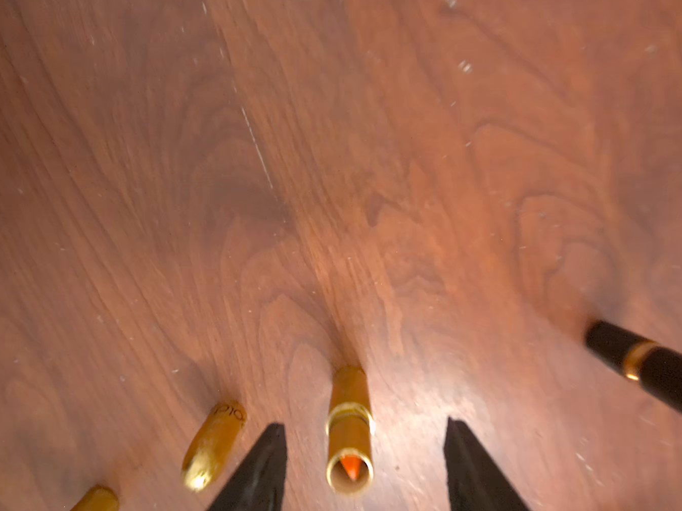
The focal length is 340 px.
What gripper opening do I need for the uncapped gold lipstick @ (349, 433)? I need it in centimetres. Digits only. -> 1.8
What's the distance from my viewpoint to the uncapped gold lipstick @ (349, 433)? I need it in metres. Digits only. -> 0.129
